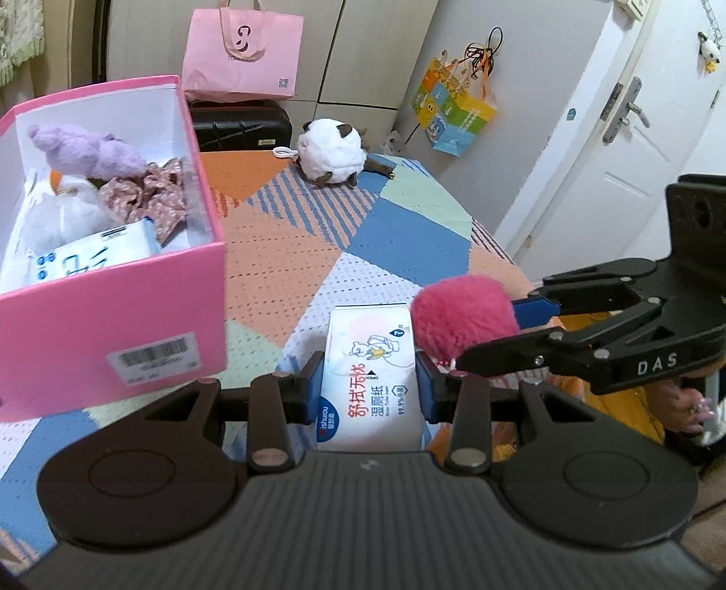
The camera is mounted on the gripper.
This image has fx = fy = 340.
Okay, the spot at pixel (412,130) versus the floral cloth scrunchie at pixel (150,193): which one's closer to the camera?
The floral cloth scrunchie at pixel (150,193)
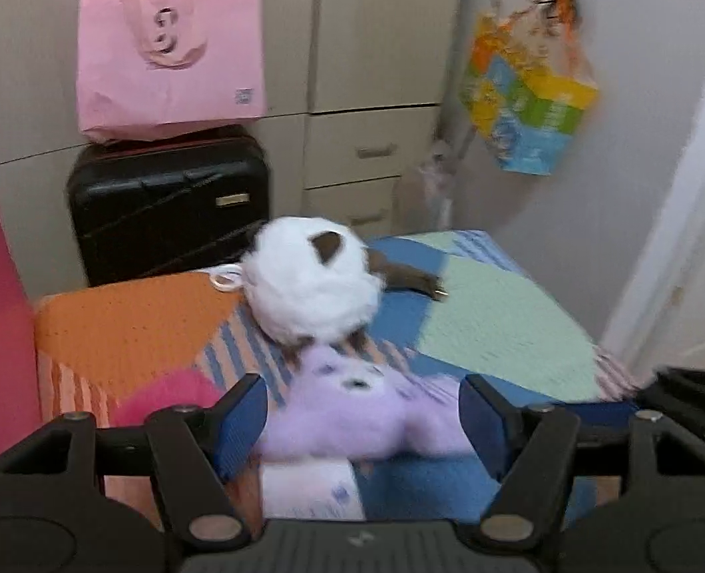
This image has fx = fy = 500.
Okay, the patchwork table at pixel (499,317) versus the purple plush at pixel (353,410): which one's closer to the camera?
The purple plush
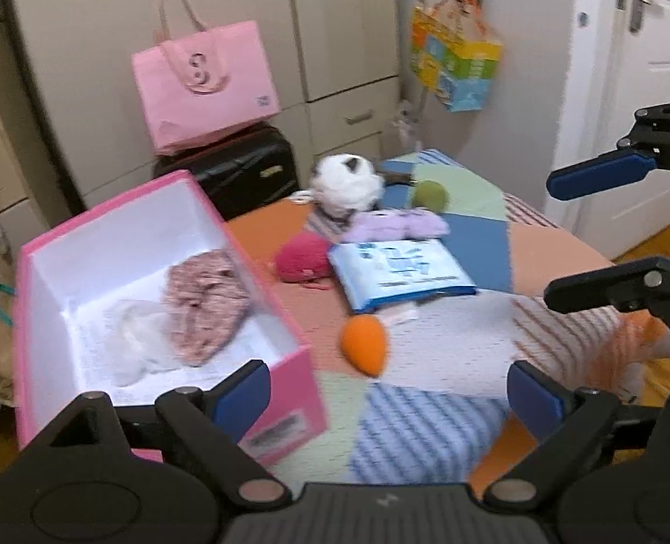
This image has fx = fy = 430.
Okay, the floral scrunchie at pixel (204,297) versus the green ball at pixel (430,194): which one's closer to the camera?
The floral scrunchie
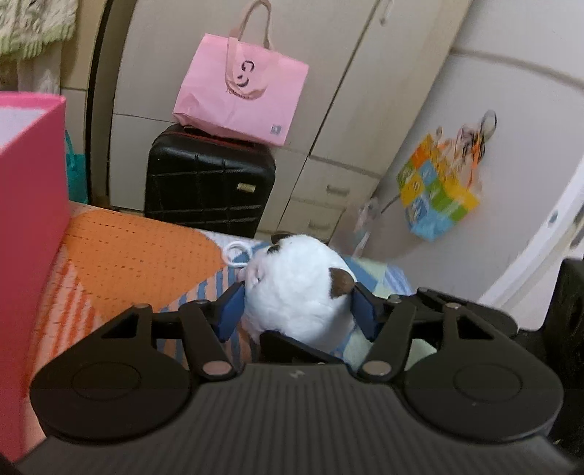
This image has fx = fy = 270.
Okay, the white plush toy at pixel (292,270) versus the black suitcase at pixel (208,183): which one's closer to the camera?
The white plush toy
